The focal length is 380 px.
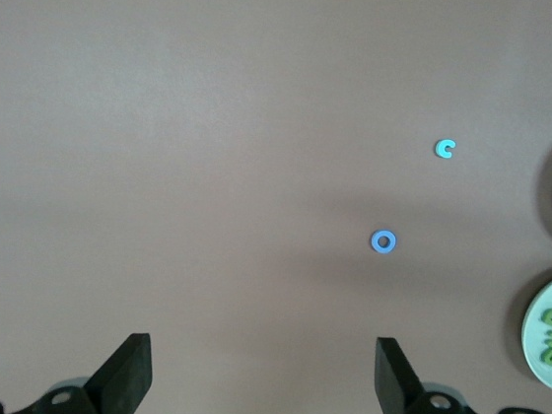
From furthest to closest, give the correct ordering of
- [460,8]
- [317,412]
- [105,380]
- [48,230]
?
[317,412] → [48,230] → [460,8] → [105,380]

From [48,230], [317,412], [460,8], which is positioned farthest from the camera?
[317,412]

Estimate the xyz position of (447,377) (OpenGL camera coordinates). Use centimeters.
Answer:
(26.3, -26.2, -57.2)

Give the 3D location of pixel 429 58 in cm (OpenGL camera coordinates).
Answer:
(20.4, 19.7, -50.1)

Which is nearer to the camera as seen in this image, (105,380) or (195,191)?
(105,380)

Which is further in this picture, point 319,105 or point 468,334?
point 468,334

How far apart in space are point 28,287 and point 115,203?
0.18 metres

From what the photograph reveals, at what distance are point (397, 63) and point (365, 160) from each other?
0.438ft

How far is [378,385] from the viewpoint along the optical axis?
14.3 cm

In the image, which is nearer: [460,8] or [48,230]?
[460,8]

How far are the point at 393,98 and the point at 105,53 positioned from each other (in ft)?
1.25

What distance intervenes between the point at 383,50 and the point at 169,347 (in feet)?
1.69

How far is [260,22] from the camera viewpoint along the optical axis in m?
0.49

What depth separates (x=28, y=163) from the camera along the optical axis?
523mm

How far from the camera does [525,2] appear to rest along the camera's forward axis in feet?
1.61

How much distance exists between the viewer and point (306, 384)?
57.4 cm

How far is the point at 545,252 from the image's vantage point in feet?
1.78

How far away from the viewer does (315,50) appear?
500 millimetres

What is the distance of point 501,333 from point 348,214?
302 millimetres

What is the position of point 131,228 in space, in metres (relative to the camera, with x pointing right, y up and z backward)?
(-0.201, -0.030, -0.537)

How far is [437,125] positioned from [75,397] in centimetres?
51.9

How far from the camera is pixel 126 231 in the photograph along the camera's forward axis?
537 mm

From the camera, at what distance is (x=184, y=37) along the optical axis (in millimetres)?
497
